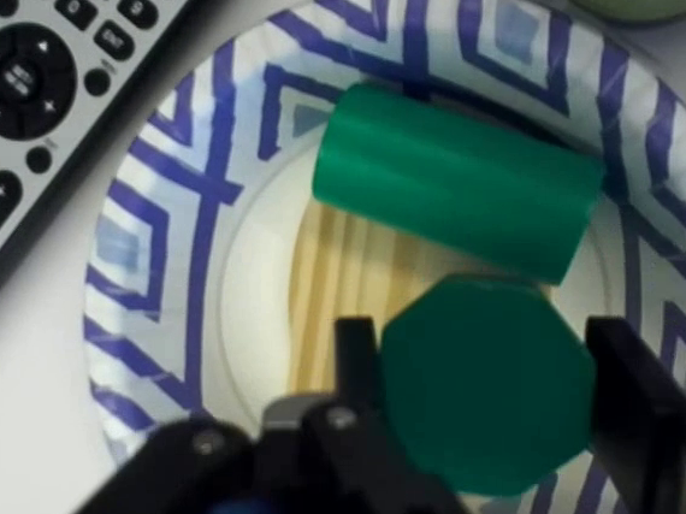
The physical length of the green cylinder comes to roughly 2.4 inches.
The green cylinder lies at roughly 7.8 inches from the camera.
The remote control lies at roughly 8.9 inches from the camera.
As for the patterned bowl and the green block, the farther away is the patterned bowl.
